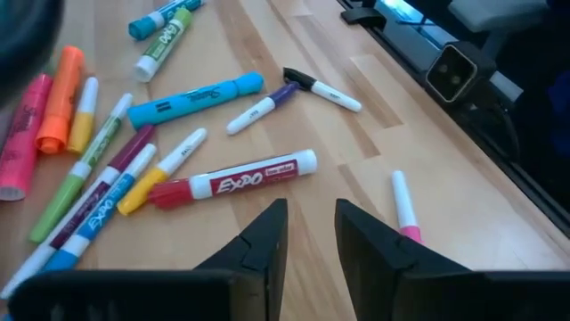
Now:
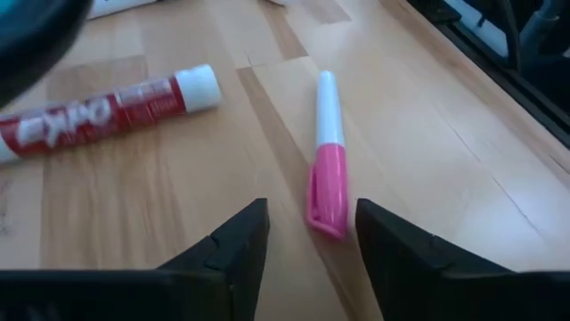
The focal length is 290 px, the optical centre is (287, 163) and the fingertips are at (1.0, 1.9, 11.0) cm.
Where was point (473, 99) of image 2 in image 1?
[492, 189]
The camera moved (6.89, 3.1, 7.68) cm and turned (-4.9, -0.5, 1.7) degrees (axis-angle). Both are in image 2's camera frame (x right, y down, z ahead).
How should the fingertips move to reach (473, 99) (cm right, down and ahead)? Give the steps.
In image 1: (492, 189)
Lens distortion: small
With the camera's turn undone = (492, 189) rotated by (4.9, 0.5, -1.7) degrees = (495, 158)
Disparity in y = 158 - 99 = 59 px
Pixels from centre = 158 - 163 = -5 px
Depth = (focal length · move down - pixels from centre · move ahead) / disparity = (290 · 3.1 - (-5) · 7.68) / 59 = (899 - (-38.4)) / 59 = 937.4 / 59 = 15.9 cm
Right of the camera ≈ 10.4 cm
Down from the camera ≈ -3.6 cm
From the fingertips = (right, down, depth) - fingertips = (10.4, -3.6, 15.9) - (1.0, 1.9, 11.0) = (9.4, -5.5, 4.9) cm
If I closed now, would that point be between the fingertips? no
